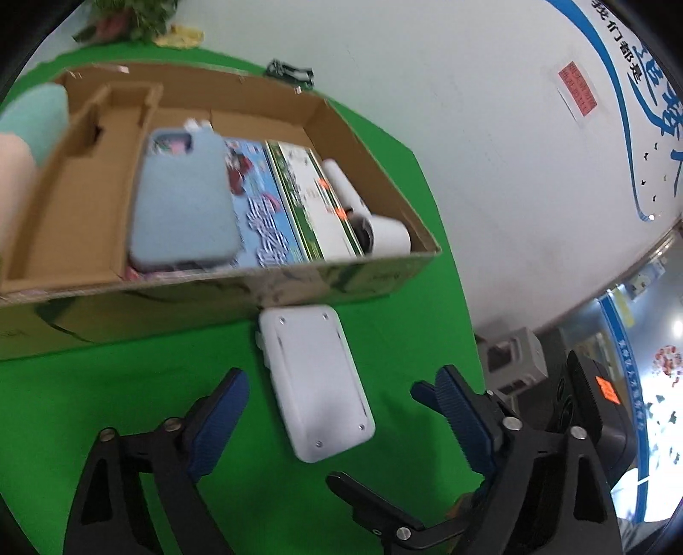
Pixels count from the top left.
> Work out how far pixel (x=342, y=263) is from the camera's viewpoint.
About 16 cm.
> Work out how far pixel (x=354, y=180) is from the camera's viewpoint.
About 32 cm.
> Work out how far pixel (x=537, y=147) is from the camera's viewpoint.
About 70 cm.
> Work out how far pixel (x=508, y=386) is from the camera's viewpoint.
About 134 cm.
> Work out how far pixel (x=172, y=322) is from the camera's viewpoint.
About 13 cm.
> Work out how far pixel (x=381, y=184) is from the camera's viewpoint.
About 29 cm.
